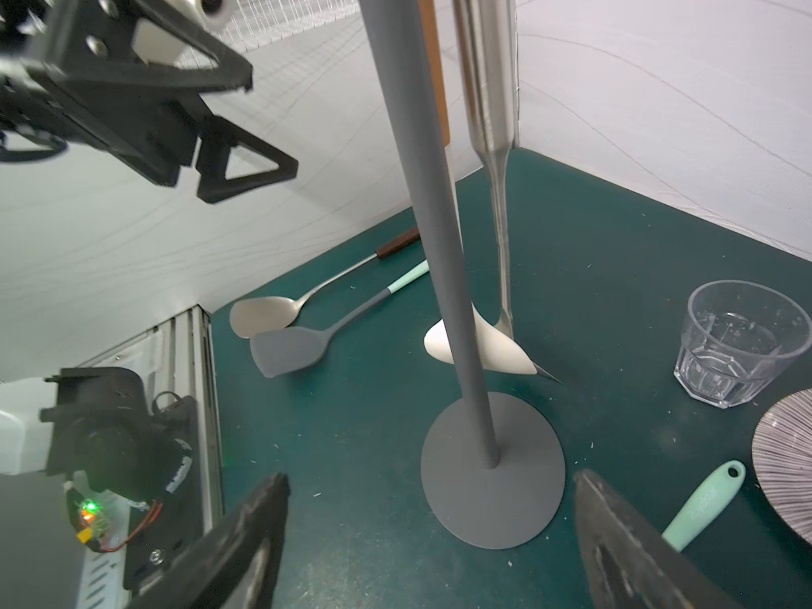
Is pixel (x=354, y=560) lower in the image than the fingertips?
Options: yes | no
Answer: yes
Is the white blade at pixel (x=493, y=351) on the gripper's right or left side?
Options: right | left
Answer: right
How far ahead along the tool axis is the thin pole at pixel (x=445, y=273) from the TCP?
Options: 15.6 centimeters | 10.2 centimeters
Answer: 10.2 centimeters
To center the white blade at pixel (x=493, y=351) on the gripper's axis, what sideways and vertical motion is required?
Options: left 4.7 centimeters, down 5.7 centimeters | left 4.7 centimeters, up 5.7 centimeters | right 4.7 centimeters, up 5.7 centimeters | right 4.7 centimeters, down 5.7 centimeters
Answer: right 4.7 centimeters, down 5.7 centimeters
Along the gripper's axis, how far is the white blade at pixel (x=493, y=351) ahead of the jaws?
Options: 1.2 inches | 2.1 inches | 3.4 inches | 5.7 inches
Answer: 5.7 inches
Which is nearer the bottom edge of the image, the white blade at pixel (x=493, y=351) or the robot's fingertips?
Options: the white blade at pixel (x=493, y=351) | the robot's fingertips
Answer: the robot's fingertips
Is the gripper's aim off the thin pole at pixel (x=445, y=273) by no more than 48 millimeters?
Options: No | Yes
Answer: Yes
